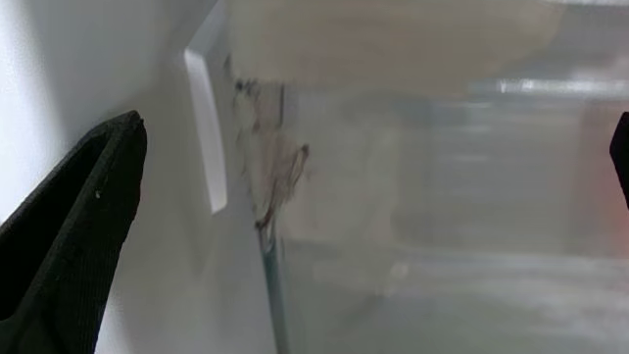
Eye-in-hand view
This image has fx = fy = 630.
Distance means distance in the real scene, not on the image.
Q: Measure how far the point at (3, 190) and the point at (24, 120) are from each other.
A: ~1.7 centimeters
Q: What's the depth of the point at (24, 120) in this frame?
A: ~12.3 centimeters
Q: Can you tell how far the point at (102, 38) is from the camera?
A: ~12.5 centimeters
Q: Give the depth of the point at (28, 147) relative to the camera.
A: ~12.5 centimeters
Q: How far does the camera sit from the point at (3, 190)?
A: ~13.1 centimeters
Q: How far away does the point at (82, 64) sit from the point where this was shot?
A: ~12.2 centimeters
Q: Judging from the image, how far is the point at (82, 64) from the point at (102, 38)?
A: ~0.6 centimeters
